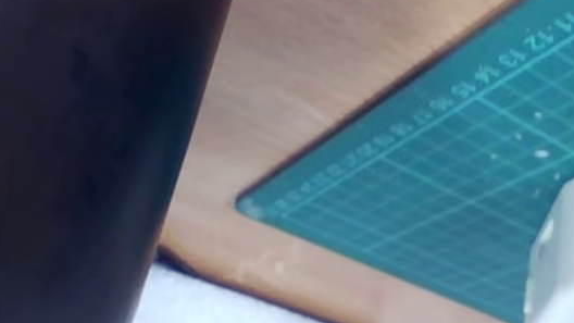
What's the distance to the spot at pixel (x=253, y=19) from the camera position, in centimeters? 34.4 cm.
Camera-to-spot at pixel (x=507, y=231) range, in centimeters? 44.9 cm.
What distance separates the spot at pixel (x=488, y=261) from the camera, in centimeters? 48.8 cm.
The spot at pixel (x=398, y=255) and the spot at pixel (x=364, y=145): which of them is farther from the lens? The spot at pixel (x=398, y=255).
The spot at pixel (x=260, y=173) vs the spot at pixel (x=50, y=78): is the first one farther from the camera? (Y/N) Y.
